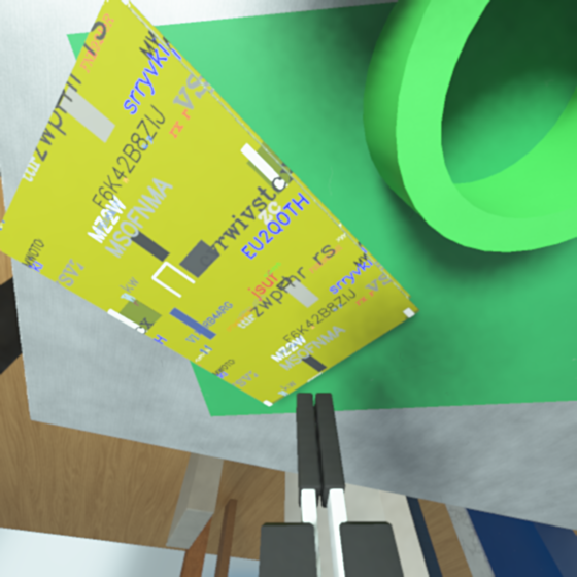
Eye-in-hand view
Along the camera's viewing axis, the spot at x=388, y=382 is 230 millimeters out.
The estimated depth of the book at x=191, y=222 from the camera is 141 millimeters.
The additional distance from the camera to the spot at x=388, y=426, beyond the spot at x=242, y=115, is 136 millimeters.
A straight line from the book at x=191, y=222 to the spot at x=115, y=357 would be 136 millimeters long.
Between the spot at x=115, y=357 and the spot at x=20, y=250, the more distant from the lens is the spot at x=115, y=357.
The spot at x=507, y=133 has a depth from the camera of 133 millimeters.
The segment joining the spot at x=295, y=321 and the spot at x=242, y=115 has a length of 110 millimeters.
